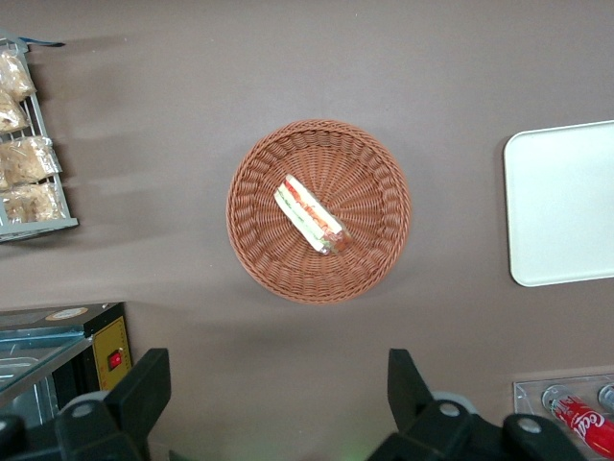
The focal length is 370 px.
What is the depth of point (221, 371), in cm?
68.7
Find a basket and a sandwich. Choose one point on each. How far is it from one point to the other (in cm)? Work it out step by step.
Basket: at (254, 206), depth: about 63.3 cm
Sandwich: at (309, 214), depth: about 56.6 cm
Difference in the image plane: about 9.5 cm
Depth difference = 63.3 - 56.6 = 6.7 cm
Straight-line distance = sqrt(difference in the image plane^2 + depth difference^2) = sqrt(9.5^2 + 6.7^2) = 11.6 cm
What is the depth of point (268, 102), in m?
0.62
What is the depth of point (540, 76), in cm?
60.9
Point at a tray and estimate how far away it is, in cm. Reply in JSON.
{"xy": [562, 206], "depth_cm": 63.2}
